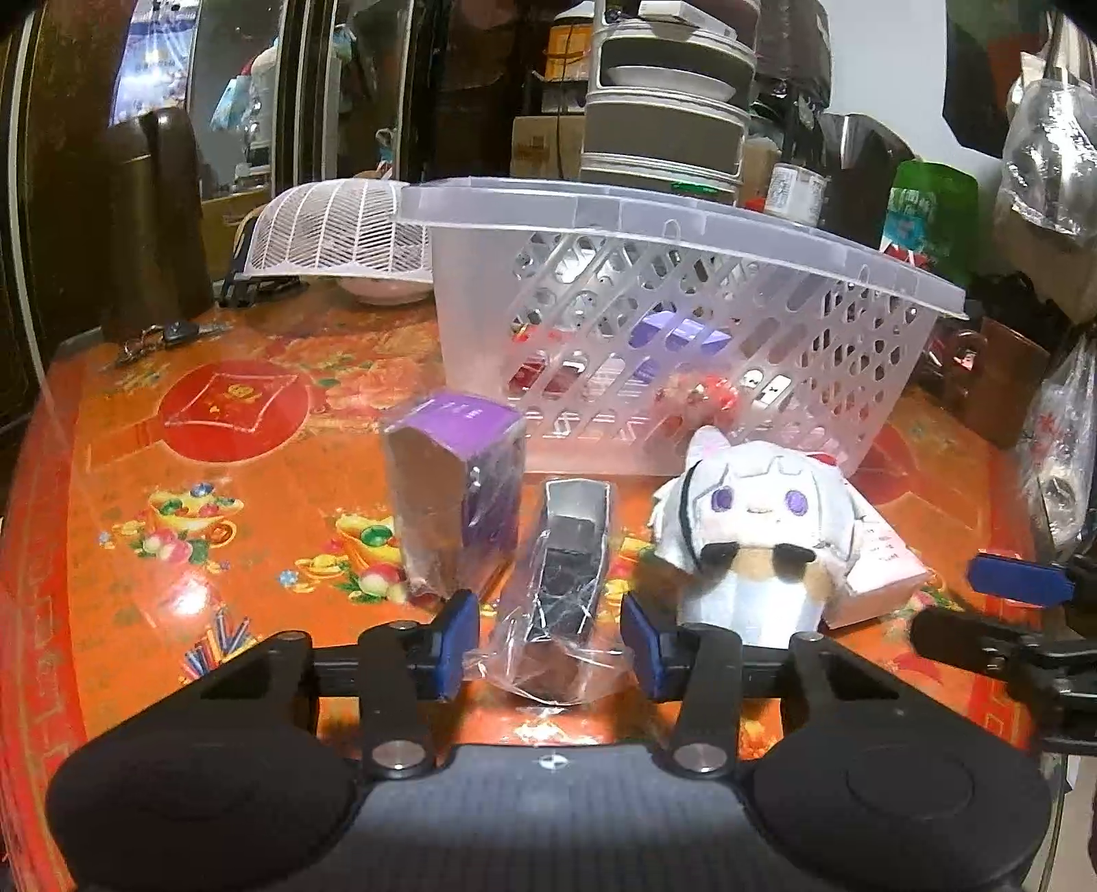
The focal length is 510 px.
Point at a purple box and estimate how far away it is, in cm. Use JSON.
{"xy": [454, 450], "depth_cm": 13.8}
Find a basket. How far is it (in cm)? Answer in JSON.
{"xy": [581, 298], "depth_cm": 18.6}
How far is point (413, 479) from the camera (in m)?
0.15
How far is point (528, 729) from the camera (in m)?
0.14
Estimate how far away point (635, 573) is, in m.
0.20
